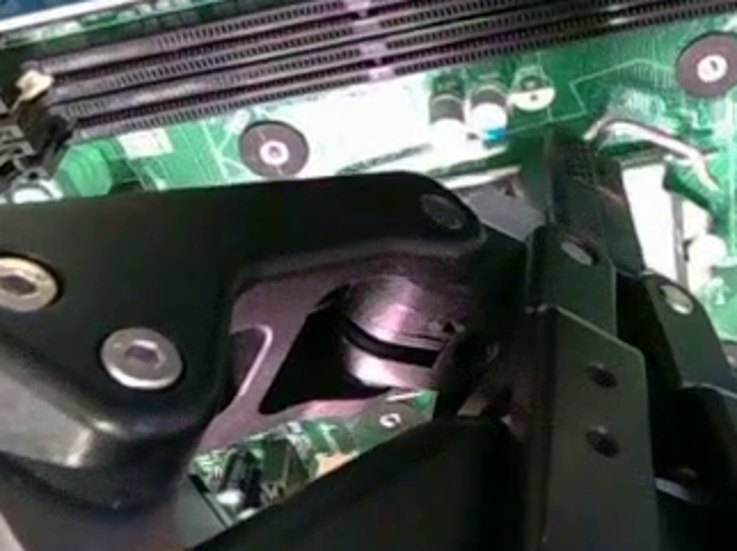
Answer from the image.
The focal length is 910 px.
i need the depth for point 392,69 Close to 137 millimetres.
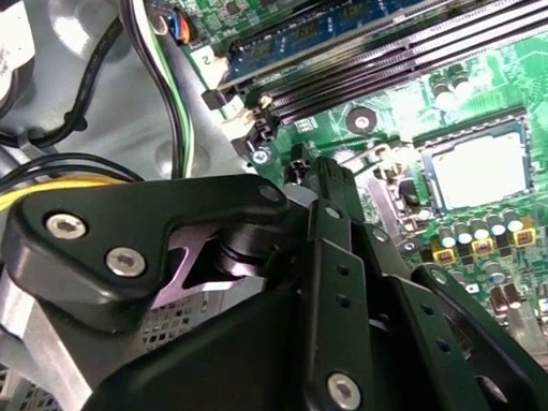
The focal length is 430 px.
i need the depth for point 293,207 Close to 123 millimetres.
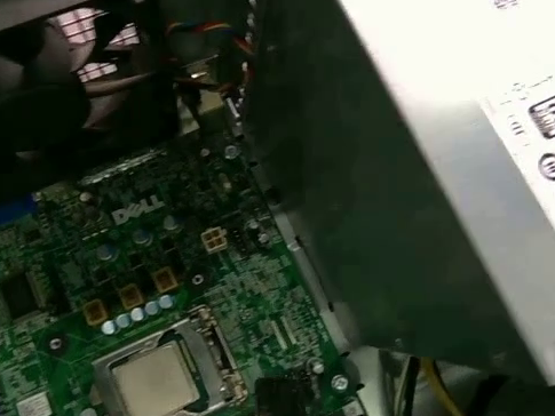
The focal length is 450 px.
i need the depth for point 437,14 Close to 110 millimetres.
